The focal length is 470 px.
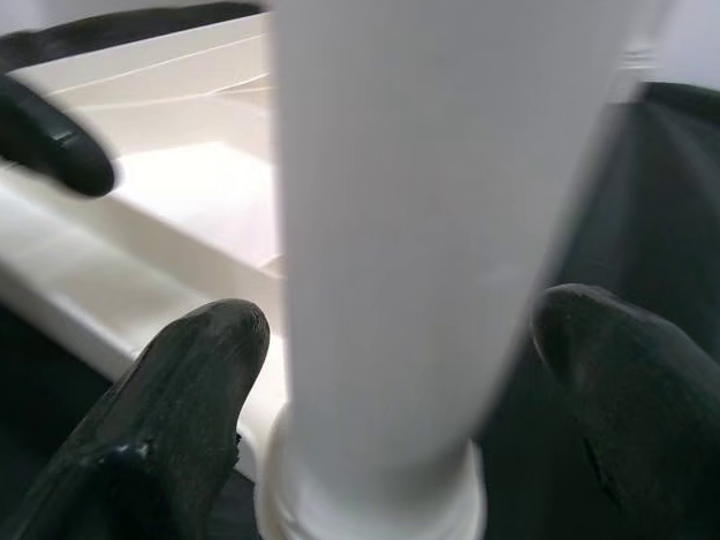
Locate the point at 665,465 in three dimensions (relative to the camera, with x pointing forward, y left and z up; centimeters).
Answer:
(6.4, -4.2, -2.7)

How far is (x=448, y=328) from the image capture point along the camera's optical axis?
0.07 metres

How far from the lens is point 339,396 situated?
82mm

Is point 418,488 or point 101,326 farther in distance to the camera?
point 101,326

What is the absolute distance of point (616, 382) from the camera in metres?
0.07

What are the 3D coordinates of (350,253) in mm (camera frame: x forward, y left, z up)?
(71, 1, 2)

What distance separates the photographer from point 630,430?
0.230 ft

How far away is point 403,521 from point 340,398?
0.101ft

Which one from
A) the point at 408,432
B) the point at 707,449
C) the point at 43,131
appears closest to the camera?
the point at 707,449

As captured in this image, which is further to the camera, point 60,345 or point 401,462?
point 60,345

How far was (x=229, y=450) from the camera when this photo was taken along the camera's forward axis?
0.249ft

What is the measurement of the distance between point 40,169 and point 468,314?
6.04 inches

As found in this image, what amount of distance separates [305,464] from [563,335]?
0.181 feet

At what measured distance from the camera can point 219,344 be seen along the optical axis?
7.4 cm

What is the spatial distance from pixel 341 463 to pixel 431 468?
0.055ft

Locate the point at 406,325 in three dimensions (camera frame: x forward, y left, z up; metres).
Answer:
(0.071, -0.007, -0.008)

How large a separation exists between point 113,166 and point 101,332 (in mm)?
62

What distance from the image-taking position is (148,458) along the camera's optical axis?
0.06 meters

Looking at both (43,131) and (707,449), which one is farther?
(43,131)

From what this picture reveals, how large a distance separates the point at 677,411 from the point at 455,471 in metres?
0.04

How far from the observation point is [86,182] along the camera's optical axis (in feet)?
0.51

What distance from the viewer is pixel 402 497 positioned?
8.9 cm

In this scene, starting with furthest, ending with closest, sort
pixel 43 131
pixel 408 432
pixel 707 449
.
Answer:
pixel 43 131 → pixel 408 432 → pixel 707 449
